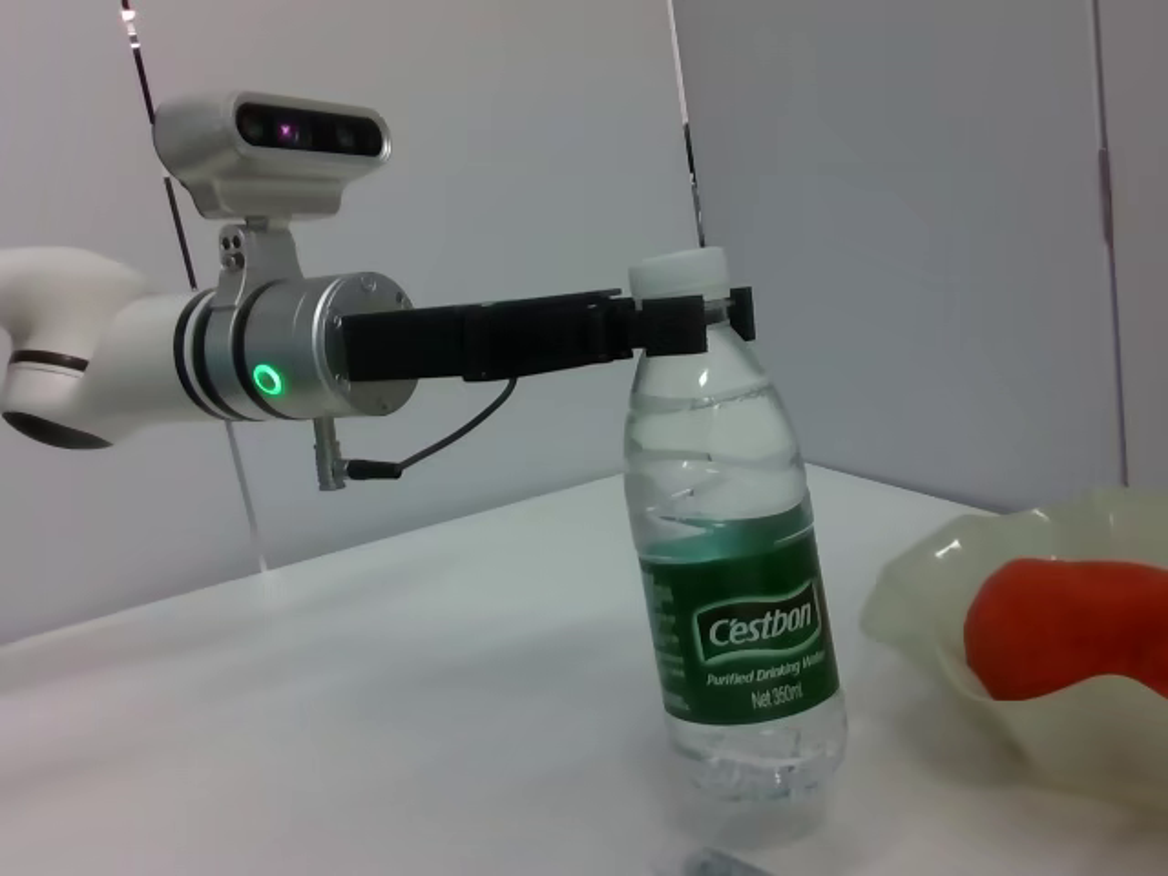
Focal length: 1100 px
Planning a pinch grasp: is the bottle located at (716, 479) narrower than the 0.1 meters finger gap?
Yes.
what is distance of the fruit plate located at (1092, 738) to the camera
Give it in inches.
Maybe 14.2 inches.
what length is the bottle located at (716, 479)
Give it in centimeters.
It comes to about 17.7 centimeters.
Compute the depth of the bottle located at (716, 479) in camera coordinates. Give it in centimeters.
Maybe 34.1 centimeters.
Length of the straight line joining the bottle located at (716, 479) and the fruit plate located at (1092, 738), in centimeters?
approx 15.0 centimeters
